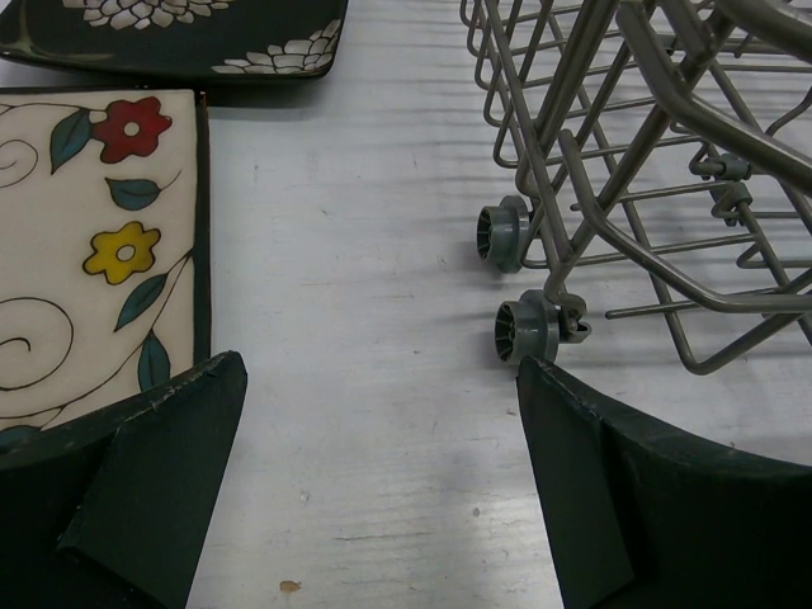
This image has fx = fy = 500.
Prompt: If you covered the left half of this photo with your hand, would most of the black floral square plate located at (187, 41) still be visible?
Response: no

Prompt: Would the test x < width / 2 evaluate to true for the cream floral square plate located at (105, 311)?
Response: yes

